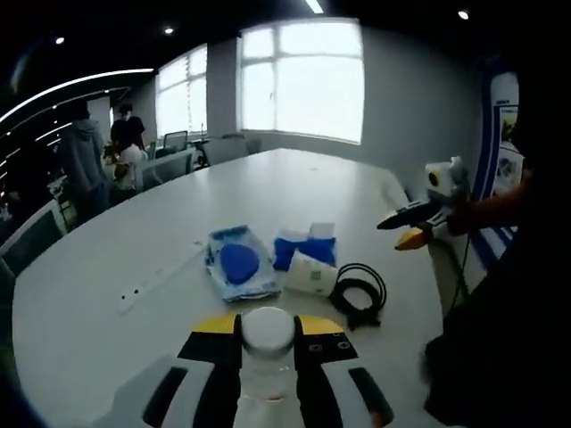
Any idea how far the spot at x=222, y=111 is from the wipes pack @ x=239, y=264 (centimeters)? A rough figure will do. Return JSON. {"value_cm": 327}
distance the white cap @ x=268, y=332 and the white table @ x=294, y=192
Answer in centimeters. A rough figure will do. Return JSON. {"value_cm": 68}
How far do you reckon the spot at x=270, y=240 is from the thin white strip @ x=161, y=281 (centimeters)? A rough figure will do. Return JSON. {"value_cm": 28}
